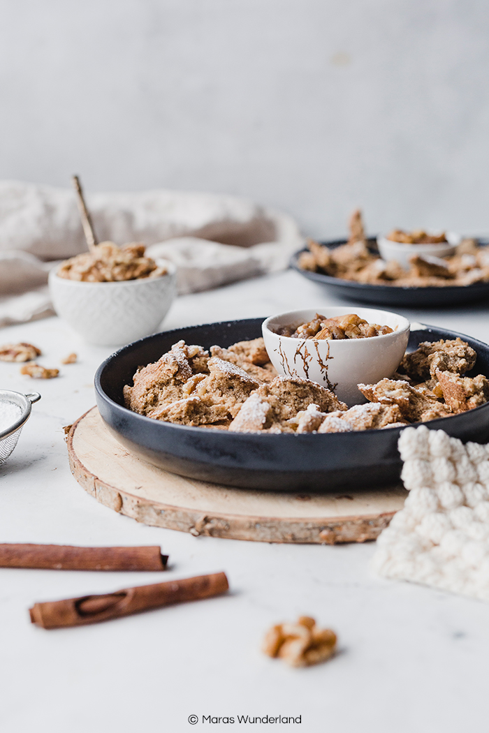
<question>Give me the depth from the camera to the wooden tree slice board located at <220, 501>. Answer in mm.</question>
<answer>About 510 millimeters</answer>
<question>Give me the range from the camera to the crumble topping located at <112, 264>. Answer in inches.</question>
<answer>About 32.5 inches</answer>
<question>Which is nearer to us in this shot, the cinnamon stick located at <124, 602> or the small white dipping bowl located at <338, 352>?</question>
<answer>The cinnamon stick</answer>
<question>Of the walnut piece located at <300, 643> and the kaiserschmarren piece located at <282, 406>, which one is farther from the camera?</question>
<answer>The kaiserschmarren piece</answer>
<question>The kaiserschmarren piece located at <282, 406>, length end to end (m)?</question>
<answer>About 0.055 meters</answer>
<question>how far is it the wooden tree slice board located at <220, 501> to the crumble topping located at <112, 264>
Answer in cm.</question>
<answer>About 35.7 centimeters</answer>
